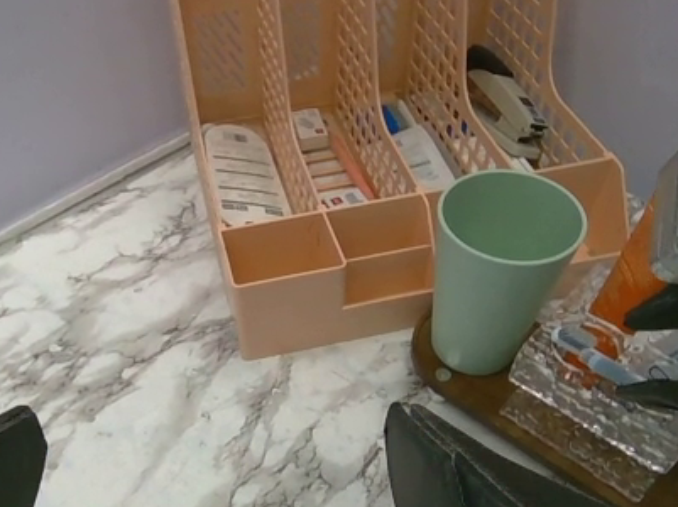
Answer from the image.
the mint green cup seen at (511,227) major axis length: 5 in
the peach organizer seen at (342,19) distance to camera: 25 in
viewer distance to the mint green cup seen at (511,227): 18 in
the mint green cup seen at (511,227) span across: 3 in
